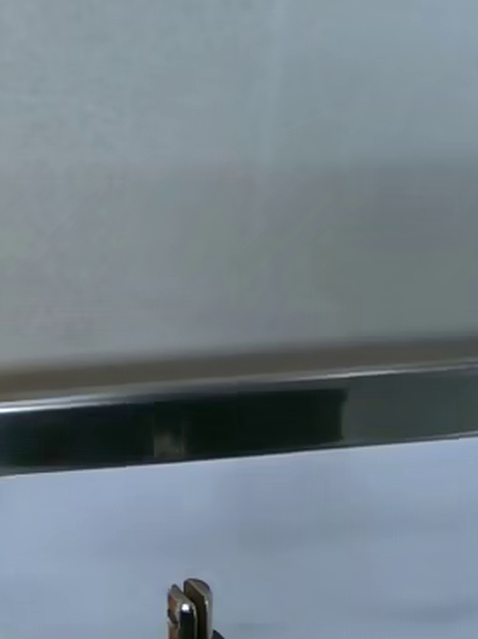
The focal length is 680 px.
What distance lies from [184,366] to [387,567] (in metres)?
0.065

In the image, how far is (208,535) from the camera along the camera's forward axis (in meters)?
0.137

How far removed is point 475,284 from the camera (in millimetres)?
134

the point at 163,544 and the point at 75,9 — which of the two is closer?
the point at 75,9

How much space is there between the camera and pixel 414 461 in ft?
0.461

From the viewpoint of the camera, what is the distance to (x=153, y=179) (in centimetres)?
11.9

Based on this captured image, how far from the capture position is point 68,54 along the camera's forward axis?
0.112m

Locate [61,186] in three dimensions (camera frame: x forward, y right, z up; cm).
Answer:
(11.7, -3.0, 2.3)

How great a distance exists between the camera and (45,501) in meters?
0.128

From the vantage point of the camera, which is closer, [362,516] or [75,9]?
[75,9]

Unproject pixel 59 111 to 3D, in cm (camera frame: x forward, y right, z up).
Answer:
(11.4, -3.0, 3.4)

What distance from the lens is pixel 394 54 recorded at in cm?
12.1

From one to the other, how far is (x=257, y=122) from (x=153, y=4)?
2.5cm

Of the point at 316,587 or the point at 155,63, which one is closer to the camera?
the point at 155,63

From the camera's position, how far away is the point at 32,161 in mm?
115

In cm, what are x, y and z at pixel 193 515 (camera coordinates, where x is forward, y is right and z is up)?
(13.5, -0.9, -4.0)

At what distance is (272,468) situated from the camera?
0.444 feet

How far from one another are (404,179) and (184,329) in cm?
4.8

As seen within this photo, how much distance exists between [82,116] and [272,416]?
0.059 metres

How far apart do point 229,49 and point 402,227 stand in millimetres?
44

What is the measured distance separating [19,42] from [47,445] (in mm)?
64
